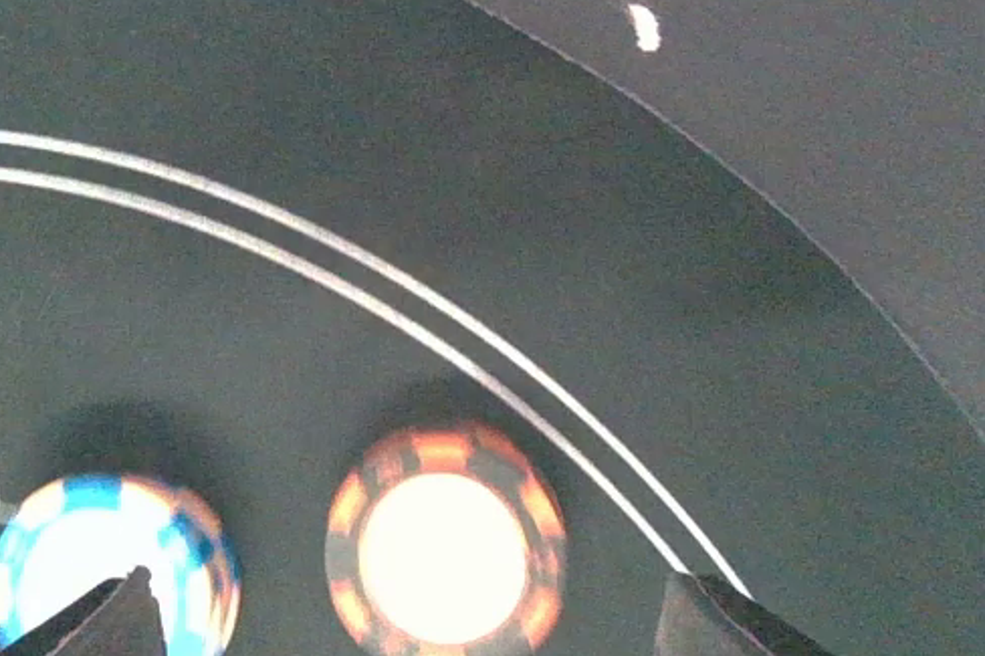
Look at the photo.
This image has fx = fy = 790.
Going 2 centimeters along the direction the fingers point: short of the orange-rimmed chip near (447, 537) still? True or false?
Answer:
true
